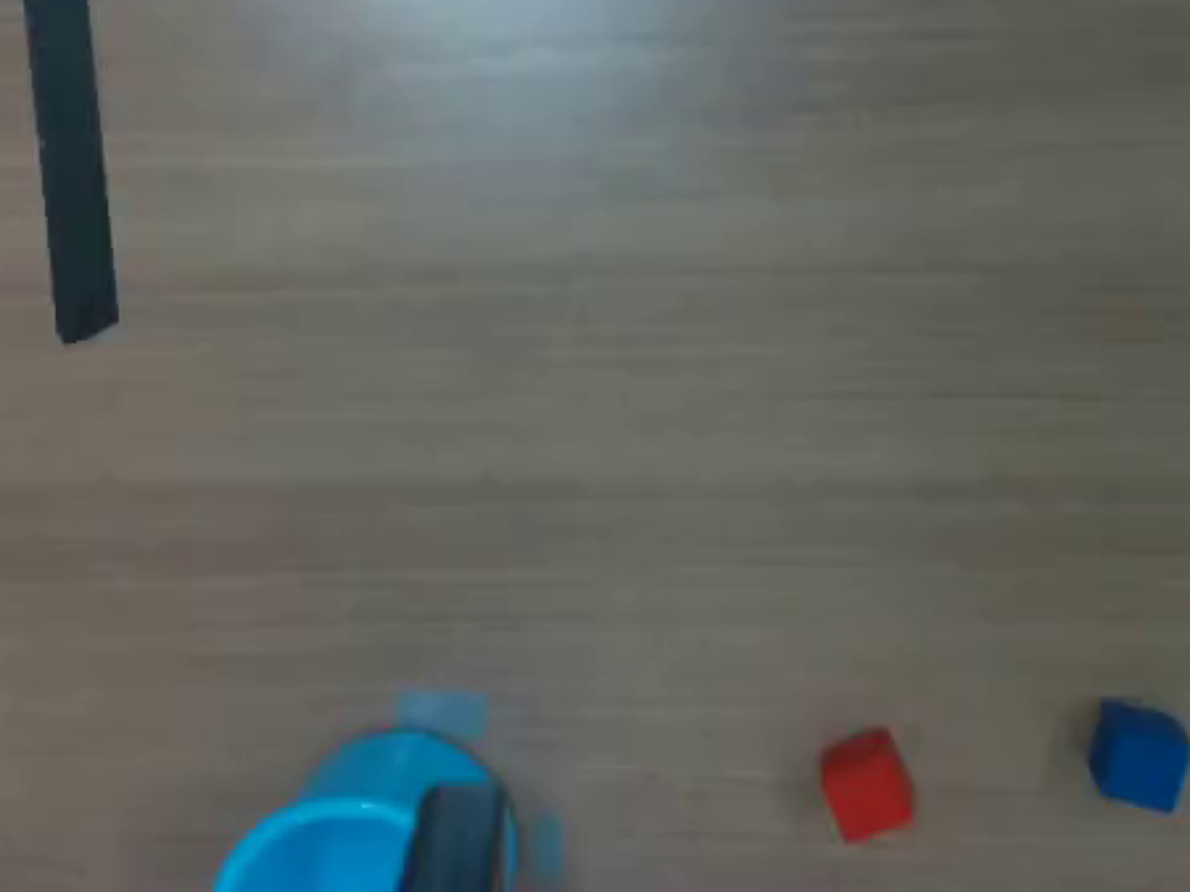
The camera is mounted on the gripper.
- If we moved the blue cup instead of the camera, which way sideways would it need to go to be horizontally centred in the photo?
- right
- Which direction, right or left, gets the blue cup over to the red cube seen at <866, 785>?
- right
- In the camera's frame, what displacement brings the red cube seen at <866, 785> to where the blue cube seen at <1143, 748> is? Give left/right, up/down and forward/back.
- right by 9.1cm, up by 1.7cm and back by 1.2cm
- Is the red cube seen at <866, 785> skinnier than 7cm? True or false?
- true
